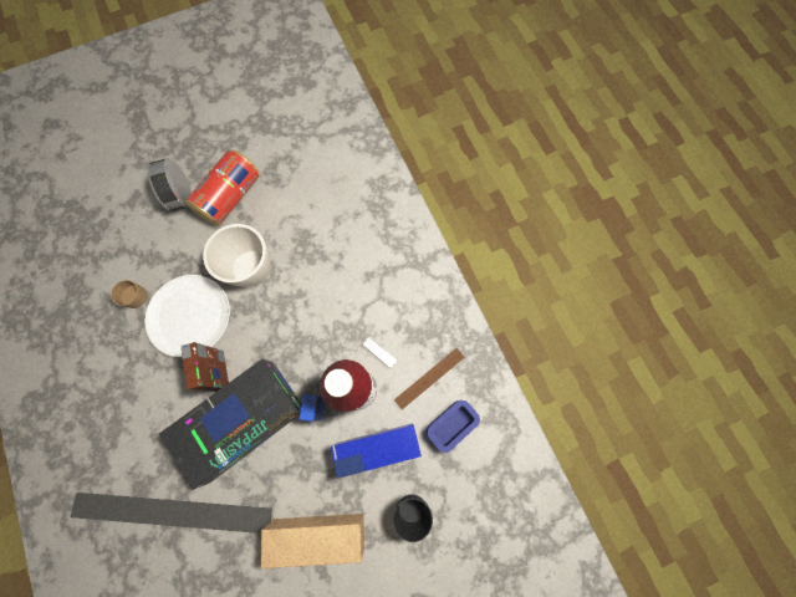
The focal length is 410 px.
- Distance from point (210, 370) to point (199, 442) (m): 0.102 m
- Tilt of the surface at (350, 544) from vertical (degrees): 90°
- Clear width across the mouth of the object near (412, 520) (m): 0.052 m
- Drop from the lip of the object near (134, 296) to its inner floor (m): 0.022 m
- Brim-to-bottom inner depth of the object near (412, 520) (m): 0.062 m
